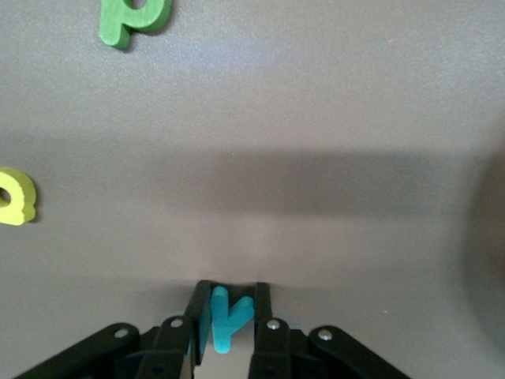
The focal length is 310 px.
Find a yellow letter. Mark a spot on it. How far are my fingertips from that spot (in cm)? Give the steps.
Where the fingertips would meet: at (234, 301), depth ≈ 16.4 cm
Yellow letter: at (18, 211), depth ≈ 14.0 cm
Forward = object depth − fingertip depth = 14.0 − 16.4 = -2.4 cm
Right of the fingertips ≈ -9.9 cm
Down from the fingertips ≈ -5.0 cm
Distance = √(forward² + right² + down²) = √((-2.4)² + (-9.9)² + (-5.0)²) = 11.3 cm
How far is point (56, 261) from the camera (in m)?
0.155
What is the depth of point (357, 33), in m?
0.126
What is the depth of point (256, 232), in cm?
14.8
